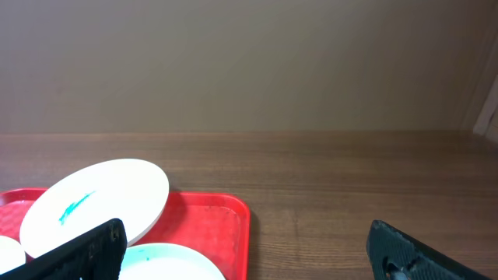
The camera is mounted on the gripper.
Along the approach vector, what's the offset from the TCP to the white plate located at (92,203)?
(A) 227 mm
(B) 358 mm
A
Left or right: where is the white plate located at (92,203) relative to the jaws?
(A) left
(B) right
A
